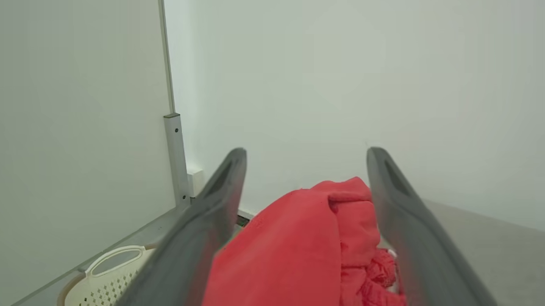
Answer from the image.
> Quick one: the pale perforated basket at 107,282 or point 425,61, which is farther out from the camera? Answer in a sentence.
The more distant is the pale perforated basket at 107,282.
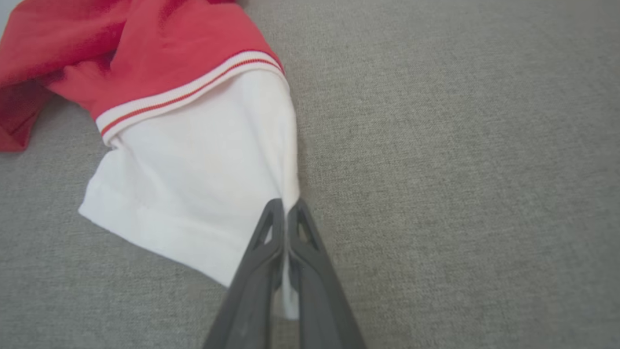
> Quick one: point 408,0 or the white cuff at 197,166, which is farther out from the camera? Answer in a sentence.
The more distant is point 408,0.
